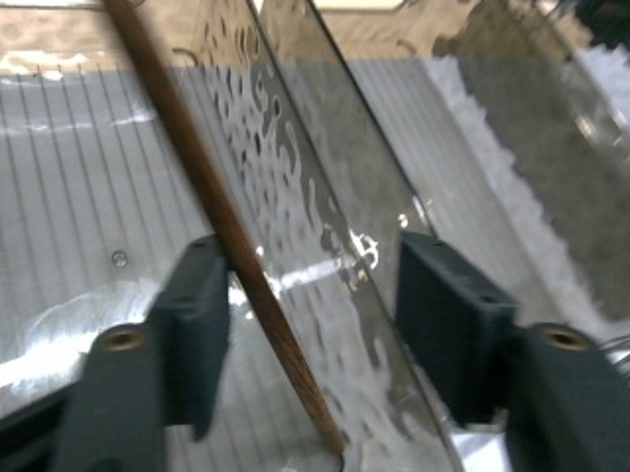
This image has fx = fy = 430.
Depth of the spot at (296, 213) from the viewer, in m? 0.194 metres from the camera.
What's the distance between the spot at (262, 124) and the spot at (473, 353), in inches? Around 6.2 inches.
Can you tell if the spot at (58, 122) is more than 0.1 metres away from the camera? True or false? true
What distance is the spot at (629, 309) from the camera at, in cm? 26.6 centimetres from the camera.
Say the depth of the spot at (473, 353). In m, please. About 0.076 metres.
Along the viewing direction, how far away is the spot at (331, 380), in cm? I'd say 19.6 centimetres.
